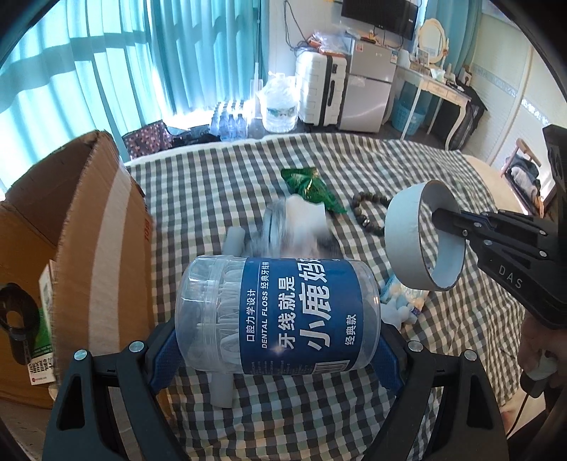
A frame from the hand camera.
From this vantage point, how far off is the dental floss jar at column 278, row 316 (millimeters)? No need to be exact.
~78 mm
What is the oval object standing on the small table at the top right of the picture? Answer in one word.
Mirror
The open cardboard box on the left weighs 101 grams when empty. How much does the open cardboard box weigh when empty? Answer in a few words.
101 grams
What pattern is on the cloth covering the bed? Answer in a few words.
Black and white checks
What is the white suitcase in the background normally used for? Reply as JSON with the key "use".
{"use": "carrying clothes and belongings when travelling"}
